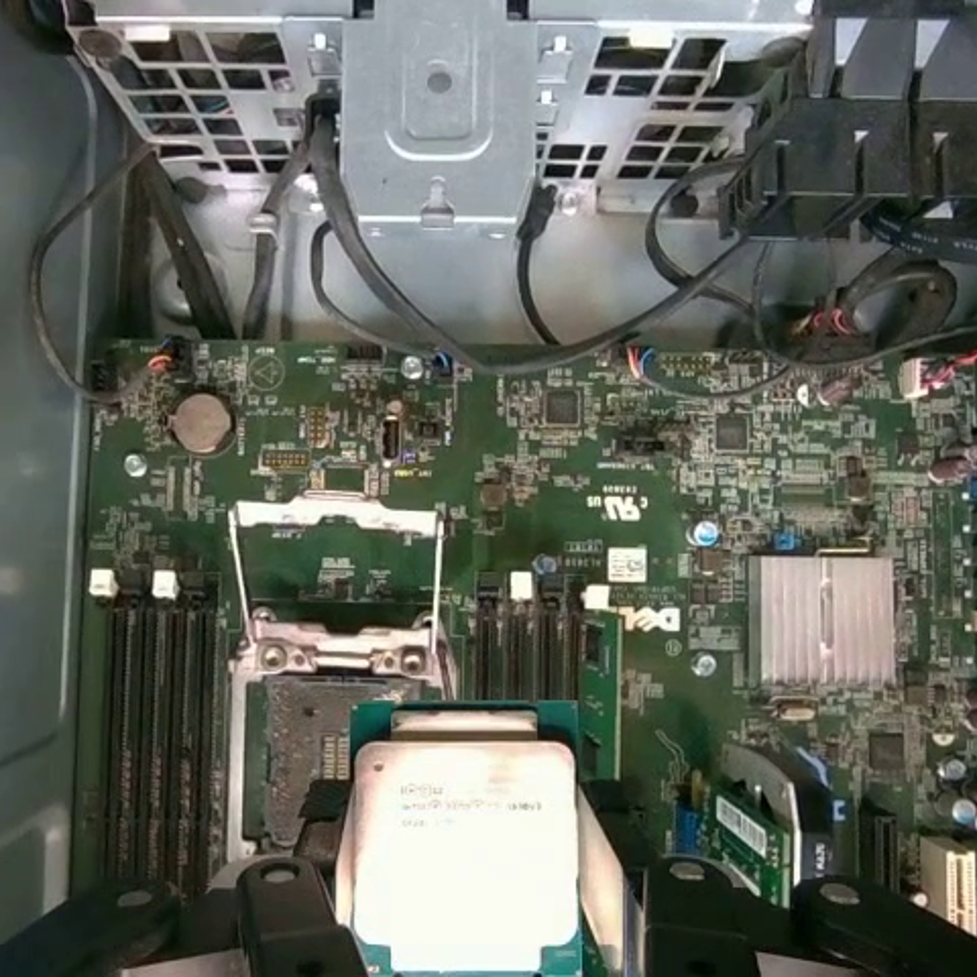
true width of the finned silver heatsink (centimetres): 4.6
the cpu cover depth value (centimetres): 26.4
